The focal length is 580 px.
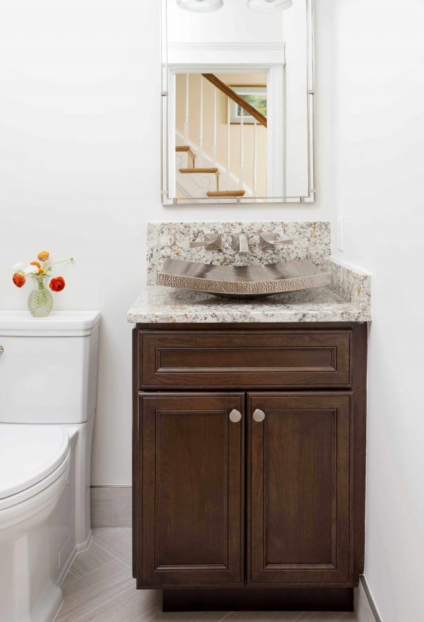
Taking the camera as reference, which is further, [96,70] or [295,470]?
[96,70]

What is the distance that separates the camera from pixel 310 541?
1.63 meters

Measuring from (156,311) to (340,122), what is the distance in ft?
3.01

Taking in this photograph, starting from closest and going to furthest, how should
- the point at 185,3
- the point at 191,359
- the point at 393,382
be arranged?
1. the point at 393,382
2. the point at 191,359
3. the point at 185,3

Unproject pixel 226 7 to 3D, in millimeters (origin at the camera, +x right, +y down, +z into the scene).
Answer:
(52, -1082, 2022)

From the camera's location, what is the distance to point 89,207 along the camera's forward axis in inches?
83.4

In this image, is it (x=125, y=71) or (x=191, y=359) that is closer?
(x=191, y=359)

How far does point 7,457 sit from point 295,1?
179cm

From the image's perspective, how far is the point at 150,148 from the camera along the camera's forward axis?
2093 mm

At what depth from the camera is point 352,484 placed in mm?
1620

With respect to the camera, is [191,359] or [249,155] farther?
[249,155]

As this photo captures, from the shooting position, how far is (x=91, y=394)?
2081 mm

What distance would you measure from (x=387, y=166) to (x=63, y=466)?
1.21 metres

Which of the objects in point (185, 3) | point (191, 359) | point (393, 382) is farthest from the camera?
point (185, 3)

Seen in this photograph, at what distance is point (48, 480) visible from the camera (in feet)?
5.19

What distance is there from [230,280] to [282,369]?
1.14 feet

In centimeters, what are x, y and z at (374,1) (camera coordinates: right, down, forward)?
(41, -79, 144)

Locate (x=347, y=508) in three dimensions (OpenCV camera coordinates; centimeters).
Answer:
(37, 54, 162)

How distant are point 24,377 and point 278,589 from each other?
1033 mm

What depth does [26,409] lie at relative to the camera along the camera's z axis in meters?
1.97

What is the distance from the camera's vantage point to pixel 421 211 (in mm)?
1109

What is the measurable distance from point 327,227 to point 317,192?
135 mm

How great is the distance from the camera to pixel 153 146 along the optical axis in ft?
6.87
